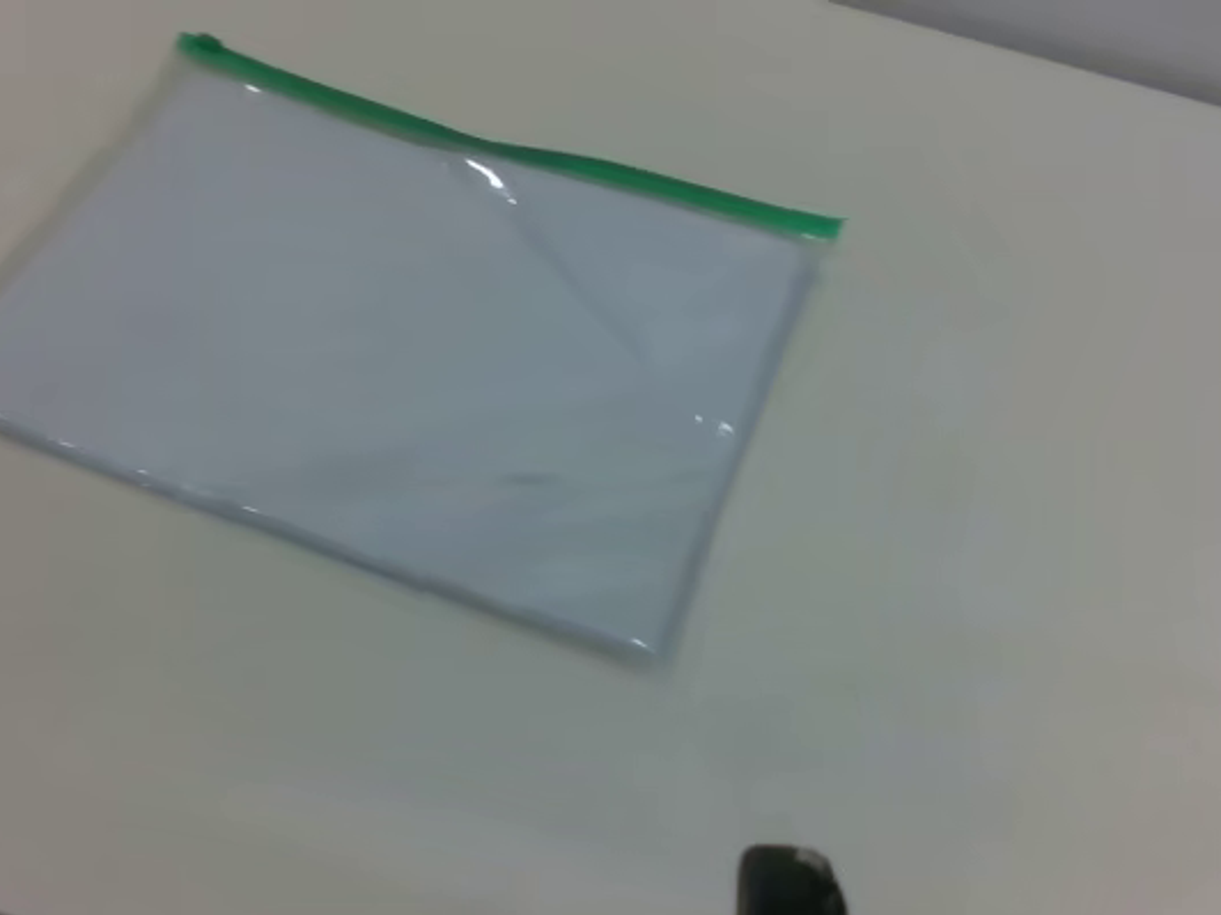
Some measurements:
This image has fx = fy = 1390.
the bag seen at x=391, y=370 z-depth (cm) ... 58
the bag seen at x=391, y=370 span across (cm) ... 31
